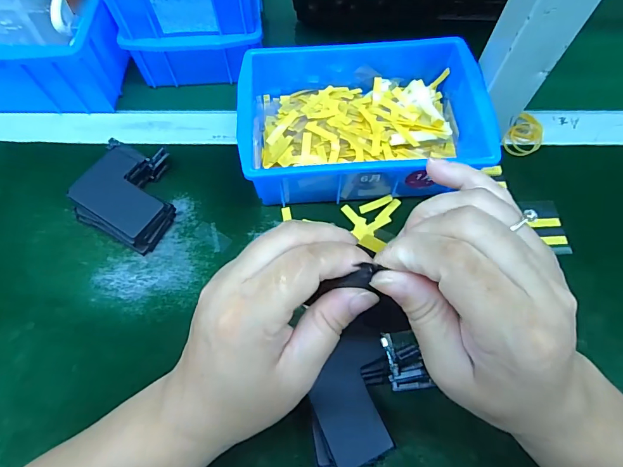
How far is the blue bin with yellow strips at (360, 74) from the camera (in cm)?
35.4
